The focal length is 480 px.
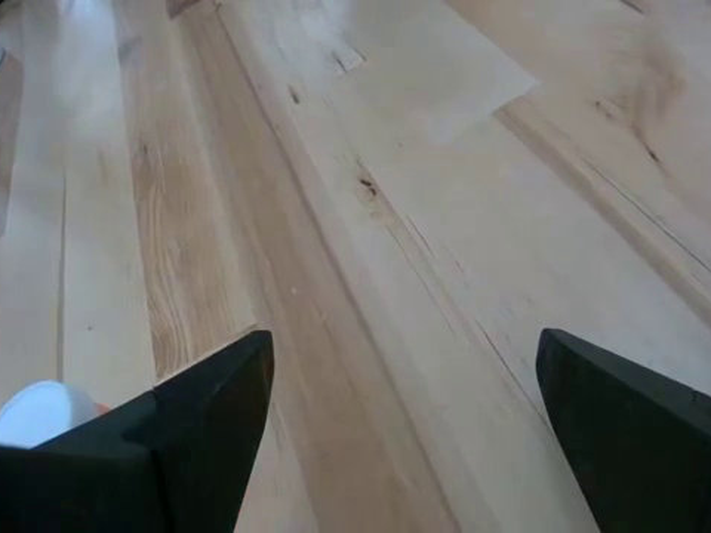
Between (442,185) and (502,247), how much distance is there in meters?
0.034

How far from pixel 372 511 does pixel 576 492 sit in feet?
0.166

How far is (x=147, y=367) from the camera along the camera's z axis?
0.591 feet

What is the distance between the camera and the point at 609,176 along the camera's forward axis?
0.146 m

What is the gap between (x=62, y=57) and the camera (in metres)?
0.374

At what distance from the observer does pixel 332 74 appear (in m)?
0.226

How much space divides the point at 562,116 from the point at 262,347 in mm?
130

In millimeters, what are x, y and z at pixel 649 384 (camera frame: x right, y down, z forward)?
(47, 19, 76)

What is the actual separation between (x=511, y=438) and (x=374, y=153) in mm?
117

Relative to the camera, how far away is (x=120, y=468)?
0.171 feet

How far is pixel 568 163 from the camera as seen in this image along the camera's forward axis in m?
0.154

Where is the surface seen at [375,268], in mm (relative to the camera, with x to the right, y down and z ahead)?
(7, 1, 163)

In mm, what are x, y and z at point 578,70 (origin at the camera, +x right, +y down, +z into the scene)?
(80, -71, 171)

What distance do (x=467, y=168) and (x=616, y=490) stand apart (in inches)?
4.56

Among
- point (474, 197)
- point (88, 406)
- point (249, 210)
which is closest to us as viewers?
point (88, 406)

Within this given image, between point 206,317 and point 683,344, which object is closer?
point 683,344

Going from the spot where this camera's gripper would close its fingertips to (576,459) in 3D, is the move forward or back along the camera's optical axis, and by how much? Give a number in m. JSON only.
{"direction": "back", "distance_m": 0.021}

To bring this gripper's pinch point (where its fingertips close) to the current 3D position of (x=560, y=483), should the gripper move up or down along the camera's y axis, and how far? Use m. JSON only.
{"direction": "down", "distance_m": 0.033}

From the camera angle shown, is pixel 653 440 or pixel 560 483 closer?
pixel 653 440

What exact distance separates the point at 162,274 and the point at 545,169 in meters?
0.155

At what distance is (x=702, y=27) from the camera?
0.524 feet

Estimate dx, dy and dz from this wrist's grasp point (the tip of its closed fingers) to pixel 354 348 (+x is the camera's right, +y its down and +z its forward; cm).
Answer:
(-1.1, 0.7, 4.2)

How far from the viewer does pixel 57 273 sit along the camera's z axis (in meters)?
0.233

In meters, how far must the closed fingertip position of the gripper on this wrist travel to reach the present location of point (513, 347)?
0.040

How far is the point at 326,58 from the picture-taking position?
235 millimetres

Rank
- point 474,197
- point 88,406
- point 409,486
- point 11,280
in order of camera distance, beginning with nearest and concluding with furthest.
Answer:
point 88,406
point 409,486
point 474,197
point 11,280

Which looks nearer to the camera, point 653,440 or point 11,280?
point 653,440
